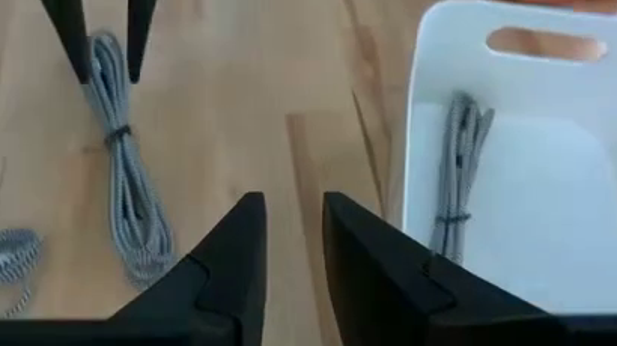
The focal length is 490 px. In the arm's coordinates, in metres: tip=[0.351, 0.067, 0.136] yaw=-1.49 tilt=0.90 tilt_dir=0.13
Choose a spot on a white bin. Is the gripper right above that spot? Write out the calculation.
White bin: pixel (602, 230)
Spot straight below the gripper: (301, 333)
Offset right in the picture ≈ 0.157 m
Offset up in the picture ≈ 0.047 m
Picture right, in the arm's axes = (cos(yaw), sin(yaw)) = (cos(-1.49), sin(-1.49)) = (0.081, -0.997)
Picture up, in the arm's axes = (-sin(yaw), cos(yaw)) = (0.997, 0.081)
Move = offset right × picture right + offset up × picture up = 0.157 × (0.081, -0.997) + 0.047 × (0.997, 0.081) = (0.060, -0.153) m
Target = tip + move = (0.351, 0.067) + (0.060, -0.153) = (0.411, -0.086) m
Length of the move = √(0.060² + (-0.153)²) = 0.164 m
Lined up (within 0.02 m)? 0.164 ≥ 0.02, so no
